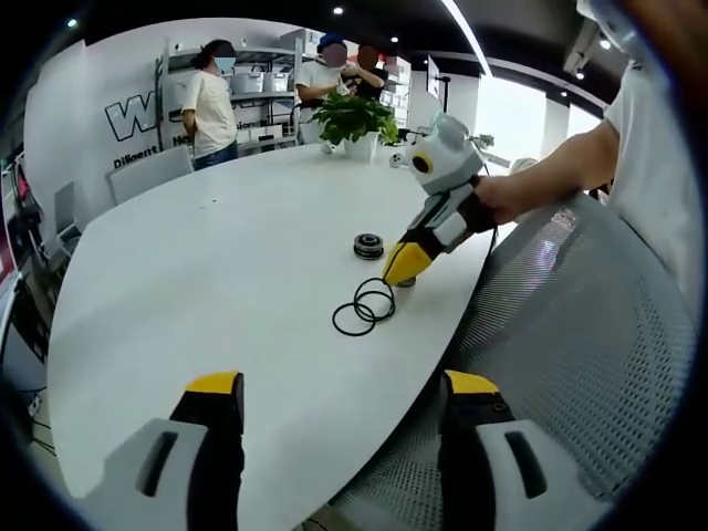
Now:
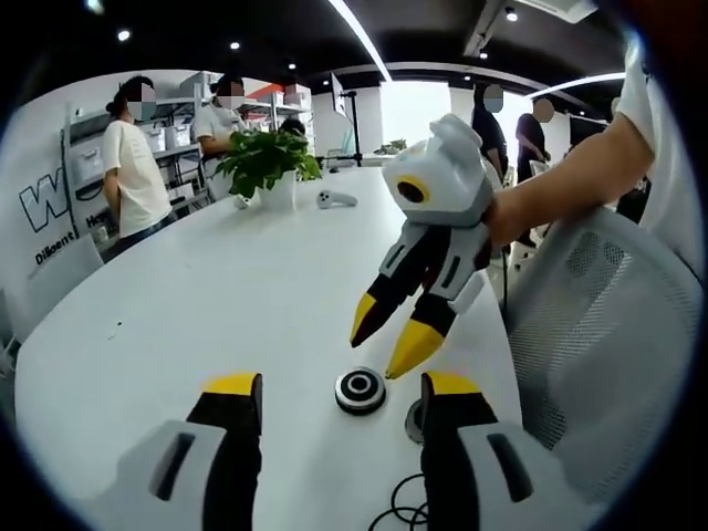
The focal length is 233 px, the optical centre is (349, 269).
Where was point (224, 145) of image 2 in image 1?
[320, 97]
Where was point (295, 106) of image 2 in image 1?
[394, 78]
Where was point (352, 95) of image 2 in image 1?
[446, 81]
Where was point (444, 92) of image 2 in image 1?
[541, 101]
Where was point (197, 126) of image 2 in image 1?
[296, 76]
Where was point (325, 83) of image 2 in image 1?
[425, 62]
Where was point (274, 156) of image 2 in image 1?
[362, 117]
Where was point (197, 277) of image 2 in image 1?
[283, 185]
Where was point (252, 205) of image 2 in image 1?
[337, 152]
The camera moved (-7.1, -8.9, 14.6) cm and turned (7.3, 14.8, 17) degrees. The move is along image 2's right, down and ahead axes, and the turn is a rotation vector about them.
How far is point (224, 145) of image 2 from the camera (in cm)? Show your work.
In image 1: (320, 97)
Lens distortion: too large to triangulate
Estimated depth ≈ 117.1 cm
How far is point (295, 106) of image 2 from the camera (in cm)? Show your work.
In image 1: (394, 78)
Lens distortion: too large to triangulate
Estimated depth ≈ 342.6 cm
